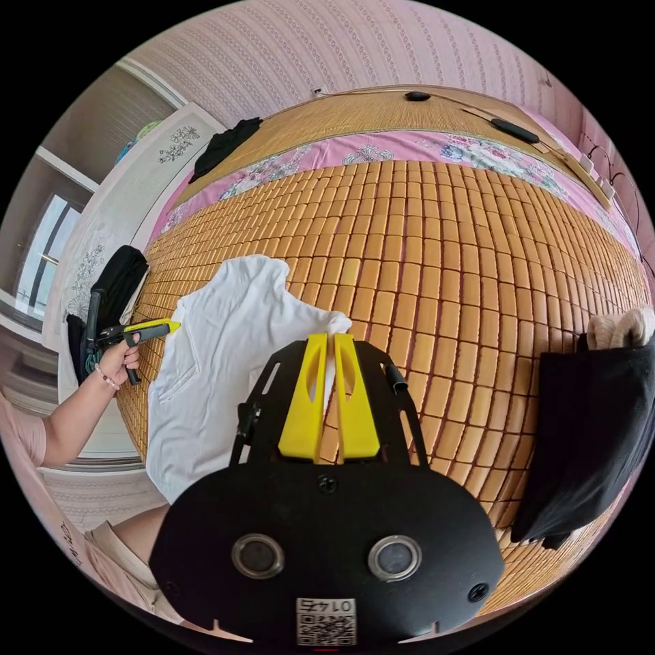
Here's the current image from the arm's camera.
Prompt: Between the mat at pixel (443,273) and the surface at (276,241), which is at greater depth? Tell me briefly.
Response: The surface at (276,241) lies farther out.

